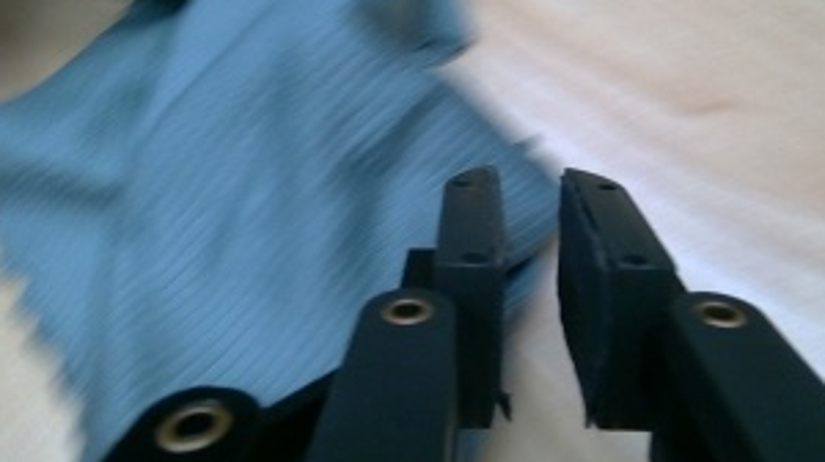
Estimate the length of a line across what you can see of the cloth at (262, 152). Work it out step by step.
Physical size ~ 13.9 cm
Edges: (21, 280), (468, 44)
Apparent size = sqrt((468 - 21)**2 + (280 - 44)**2) = 505 px
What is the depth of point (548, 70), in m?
0.176
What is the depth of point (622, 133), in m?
0.163
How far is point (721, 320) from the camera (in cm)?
7.3
